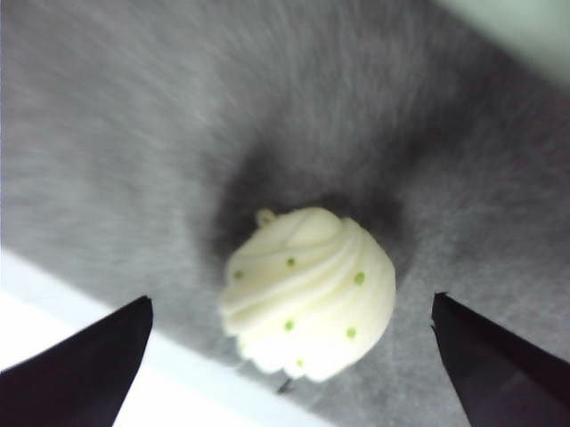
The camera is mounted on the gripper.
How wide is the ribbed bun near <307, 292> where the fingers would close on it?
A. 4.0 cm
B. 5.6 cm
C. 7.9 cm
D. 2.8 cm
B.
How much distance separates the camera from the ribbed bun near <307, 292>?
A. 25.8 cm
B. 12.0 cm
B.
